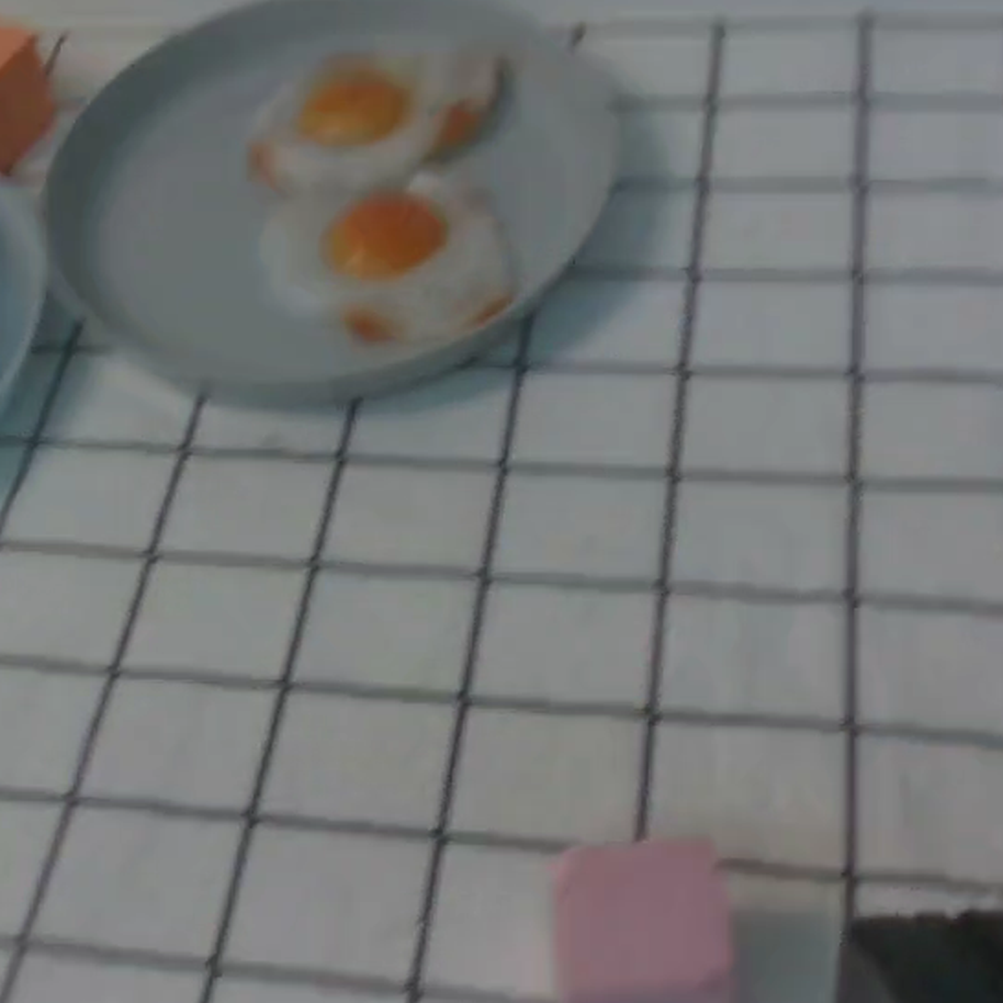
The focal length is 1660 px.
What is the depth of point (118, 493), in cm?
49.4
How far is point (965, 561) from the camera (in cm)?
44.0
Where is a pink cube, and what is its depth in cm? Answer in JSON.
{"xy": [640, 895], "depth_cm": 35.5}
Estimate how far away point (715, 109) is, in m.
0.56
